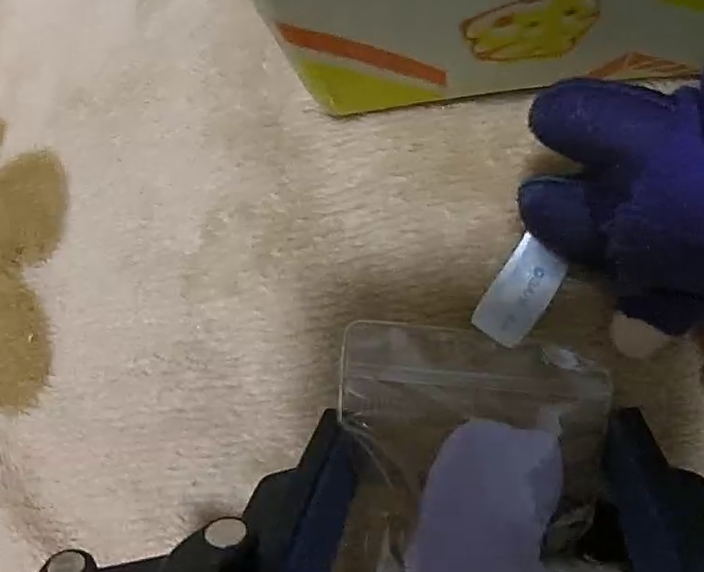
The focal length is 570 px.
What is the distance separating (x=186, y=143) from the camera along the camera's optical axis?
0.145 m

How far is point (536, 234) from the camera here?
0.108 meters

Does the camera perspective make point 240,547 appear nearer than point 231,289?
Yes

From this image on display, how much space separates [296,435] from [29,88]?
15.2 cm

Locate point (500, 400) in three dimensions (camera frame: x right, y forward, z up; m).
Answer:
(0.030, 0.110, -0.023)

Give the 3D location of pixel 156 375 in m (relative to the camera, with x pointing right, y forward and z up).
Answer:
(-0.049, 0.133, -0.022)

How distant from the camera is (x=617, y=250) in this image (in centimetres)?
9.0

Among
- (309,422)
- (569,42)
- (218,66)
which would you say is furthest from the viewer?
(218,66)

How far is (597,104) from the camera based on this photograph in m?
0.084

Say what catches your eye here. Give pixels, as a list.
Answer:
- clear plastic bag (454,404)

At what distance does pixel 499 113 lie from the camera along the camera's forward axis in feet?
0.414

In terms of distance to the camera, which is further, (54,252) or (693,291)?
(54,252)

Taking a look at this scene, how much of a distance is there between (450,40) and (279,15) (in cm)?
3.4

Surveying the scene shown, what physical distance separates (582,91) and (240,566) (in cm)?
9.4

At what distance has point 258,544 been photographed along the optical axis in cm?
8.0

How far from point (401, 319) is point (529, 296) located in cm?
2.8

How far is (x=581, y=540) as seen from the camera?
0.105 m

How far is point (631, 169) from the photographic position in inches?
3.22
